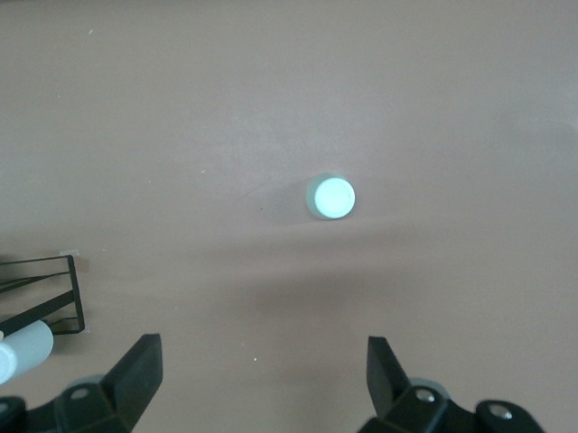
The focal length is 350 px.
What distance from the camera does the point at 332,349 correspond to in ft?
1.954

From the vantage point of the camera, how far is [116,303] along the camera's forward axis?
585 mm

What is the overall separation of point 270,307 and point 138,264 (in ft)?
0.756

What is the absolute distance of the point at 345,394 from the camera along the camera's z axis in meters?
0.604

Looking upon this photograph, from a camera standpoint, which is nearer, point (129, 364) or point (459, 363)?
point (129, 364)

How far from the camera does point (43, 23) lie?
0.539 metres

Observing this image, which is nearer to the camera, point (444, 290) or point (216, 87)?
point (216, 87)

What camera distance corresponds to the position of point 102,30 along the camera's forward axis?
54.0 centimetres

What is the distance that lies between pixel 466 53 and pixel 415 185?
8.68 inches

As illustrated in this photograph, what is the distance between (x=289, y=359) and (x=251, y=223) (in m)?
0.243

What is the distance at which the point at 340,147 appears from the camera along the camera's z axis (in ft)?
1.841

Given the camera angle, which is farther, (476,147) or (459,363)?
(459,363)

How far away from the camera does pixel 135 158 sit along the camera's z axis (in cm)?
56.1

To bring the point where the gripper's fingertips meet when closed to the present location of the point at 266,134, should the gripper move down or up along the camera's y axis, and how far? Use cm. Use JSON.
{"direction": "up", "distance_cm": 19.3}

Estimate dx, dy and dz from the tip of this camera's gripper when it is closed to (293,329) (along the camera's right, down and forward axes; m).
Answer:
(0.015, 0.130, 0.428)

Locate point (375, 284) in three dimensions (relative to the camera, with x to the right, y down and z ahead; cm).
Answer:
(14.0, 11.2, 58.5)

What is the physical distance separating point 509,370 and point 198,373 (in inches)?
21.24

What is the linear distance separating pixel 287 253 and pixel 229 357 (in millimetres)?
207

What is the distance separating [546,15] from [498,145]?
20.9 centimetres

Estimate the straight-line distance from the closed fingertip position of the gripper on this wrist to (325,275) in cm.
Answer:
42.6

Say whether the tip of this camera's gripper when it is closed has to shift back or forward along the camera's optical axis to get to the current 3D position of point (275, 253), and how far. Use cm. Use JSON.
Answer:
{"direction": "forward", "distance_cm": 41.4}

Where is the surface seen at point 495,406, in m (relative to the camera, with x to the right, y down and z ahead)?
(0.058, 0.054, 0.099)

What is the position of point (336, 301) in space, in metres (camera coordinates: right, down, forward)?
(0.076, 0.141, 0.587)

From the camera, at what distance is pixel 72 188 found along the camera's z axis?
0.565 meters

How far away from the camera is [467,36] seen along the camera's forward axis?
54.4 centimetres
